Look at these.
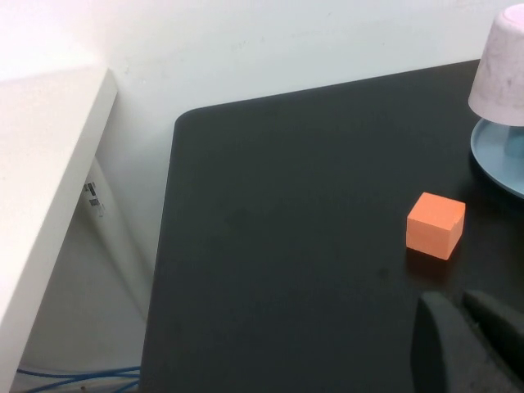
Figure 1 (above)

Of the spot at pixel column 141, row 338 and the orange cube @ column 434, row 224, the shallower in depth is the orange cube @ column 434, row 224.
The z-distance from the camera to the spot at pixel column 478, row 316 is 101 mm.
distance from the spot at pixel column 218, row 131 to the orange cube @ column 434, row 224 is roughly 344 mm
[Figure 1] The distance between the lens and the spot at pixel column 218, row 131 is 681 mm.
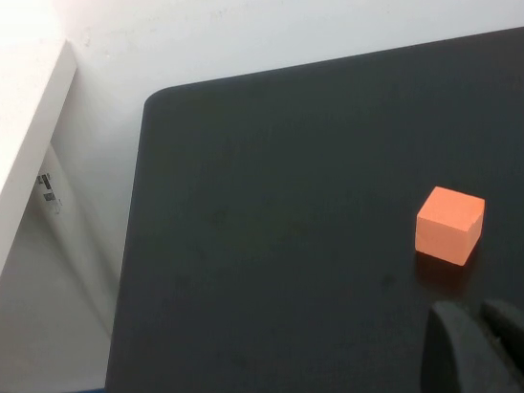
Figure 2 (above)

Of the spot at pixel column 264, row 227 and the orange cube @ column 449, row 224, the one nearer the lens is the orange cube @ column 449, row 224.
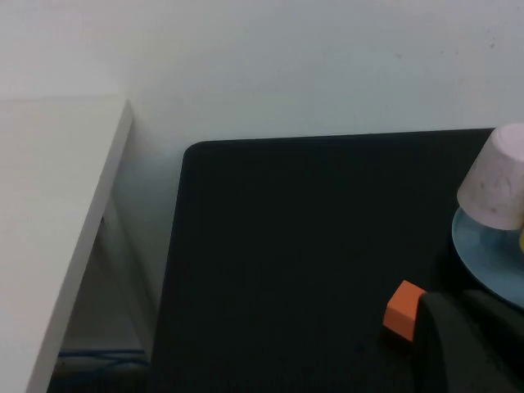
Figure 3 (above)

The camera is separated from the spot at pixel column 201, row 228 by 650 mm.
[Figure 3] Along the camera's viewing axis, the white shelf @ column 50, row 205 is 574 mm out.
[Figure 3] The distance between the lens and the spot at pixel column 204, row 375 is 501 mm.
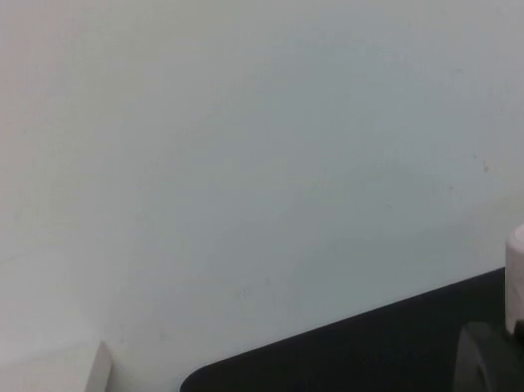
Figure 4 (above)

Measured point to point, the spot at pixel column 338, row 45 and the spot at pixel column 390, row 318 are 338 mm apart.
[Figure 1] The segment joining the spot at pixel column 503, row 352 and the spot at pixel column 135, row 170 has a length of 791 mm.
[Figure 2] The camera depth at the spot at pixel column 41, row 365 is 1178 mm.
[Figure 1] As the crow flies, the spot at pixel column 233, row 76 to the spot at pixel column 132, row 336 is 715 mm.
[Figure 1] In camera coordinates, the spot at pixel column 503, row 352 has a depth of 92 mm.
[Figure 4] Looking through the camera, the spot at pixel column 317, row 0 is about 642 mm away.
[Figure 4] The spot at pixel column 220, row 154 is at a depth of 689 mm.
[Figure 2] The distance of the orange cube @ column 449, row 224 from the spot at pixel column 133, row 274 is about 258 mm.
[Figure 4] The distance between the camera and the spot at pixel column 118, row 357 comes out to 769 mm.
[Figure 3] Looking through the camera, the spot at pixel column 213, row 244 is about 629 mm away.
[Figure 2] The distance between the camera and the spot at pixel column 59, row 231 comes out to 811 mm.
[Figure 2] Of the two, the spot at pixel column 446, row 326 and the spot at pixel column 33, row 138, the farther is the spot at pixel column 33, row 138.
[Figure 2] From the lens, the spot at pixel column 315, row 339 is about 419 mm away.
